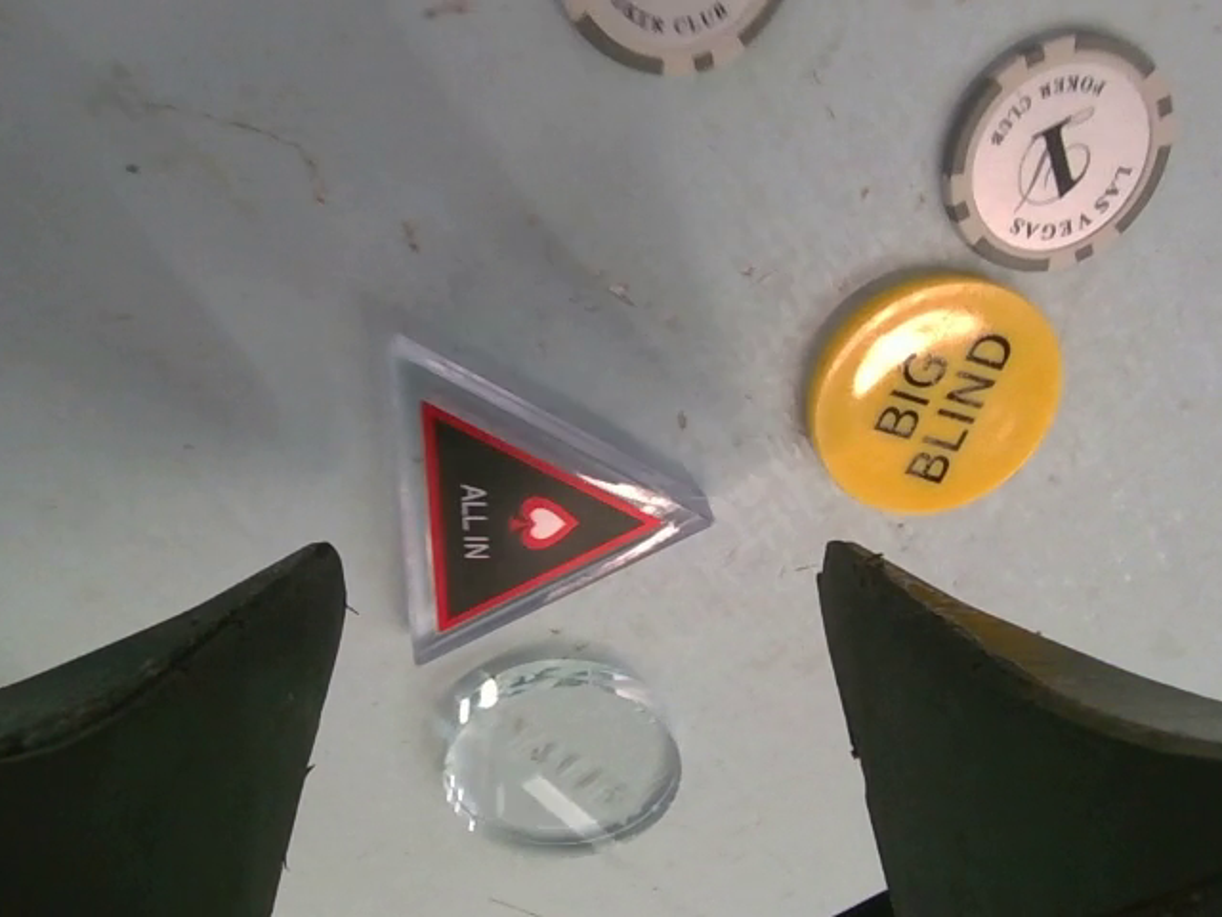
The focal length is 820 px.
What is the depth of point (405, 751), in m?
0.202
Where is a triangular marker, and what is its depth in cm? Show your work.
Position in the image: (535, 507)
Edges: (406, 500), (682, 479)
Size in pixels = sqrt((682 - 406)^2 + (500 - 479)^2) = 277 px
True size ≈ 5.7 cm
Depth = focal length * true size / size in pixels = 820 * 5.7 / 277 = 16.9 cm
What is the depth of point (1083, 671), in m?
0.087
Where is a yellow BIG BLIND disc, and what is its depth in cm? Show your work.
Position in the image: (936, 386)
Edges: (839, 481), (1030, 303)
Size in pixels = sqrt((1030 - 839)^2 + (481 - 303)^2) = 261 px
True size ≈ 4.9 cm
Depth = focal length * true size / size in pixels = 820 * 4.9 / 261 = 15.4 cm
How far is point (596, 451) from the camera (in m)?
0.167
